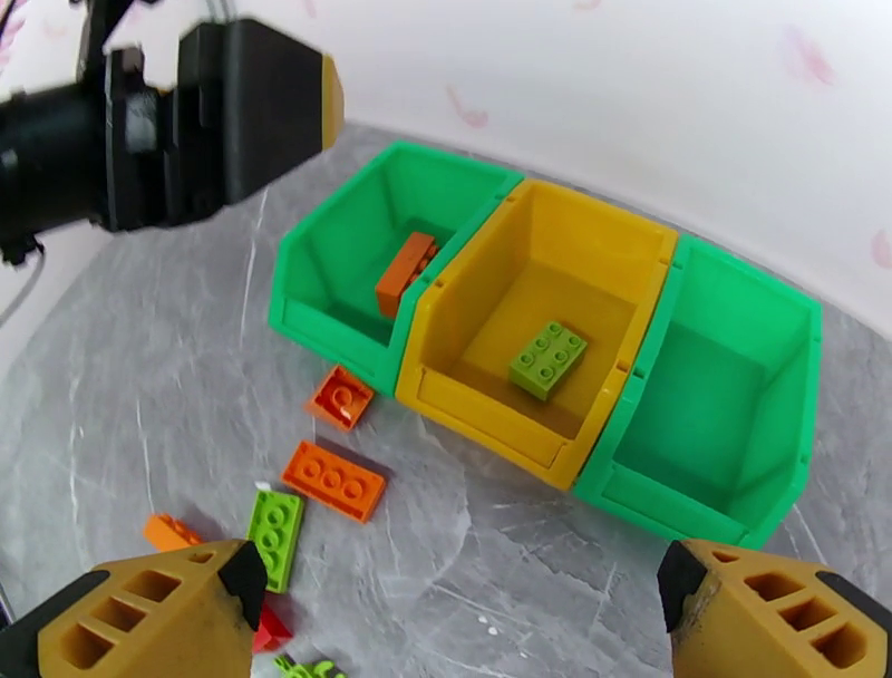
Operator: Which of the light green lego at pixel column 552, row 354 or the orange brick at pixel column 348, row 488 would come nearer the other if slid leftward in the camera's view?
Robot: the light green lego
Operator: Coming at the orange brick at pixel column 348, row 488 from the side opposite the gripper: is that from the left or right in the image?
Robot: left
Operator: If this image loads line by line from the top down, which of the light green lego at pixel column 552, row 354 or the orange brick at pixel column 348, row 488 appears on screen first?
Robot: the light green lego
